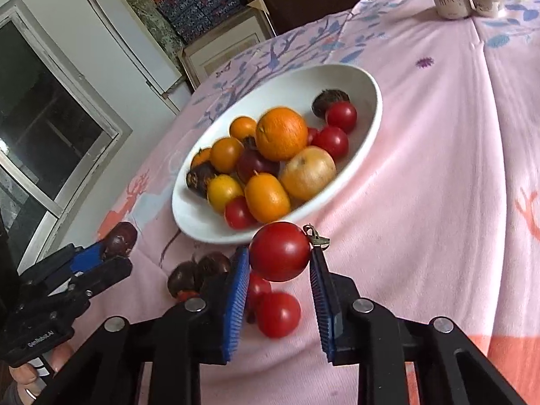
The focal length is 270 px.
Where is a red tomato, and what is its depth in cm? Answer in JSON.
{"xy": [279, 250], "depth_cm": 11.8}
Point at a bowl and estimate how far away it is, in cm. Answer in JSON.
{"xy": [366, 93], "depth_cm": 24.6}
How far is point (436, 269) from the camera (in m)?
0.138
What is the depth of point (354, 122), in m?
0.239
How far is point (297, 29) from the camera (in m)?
0.621
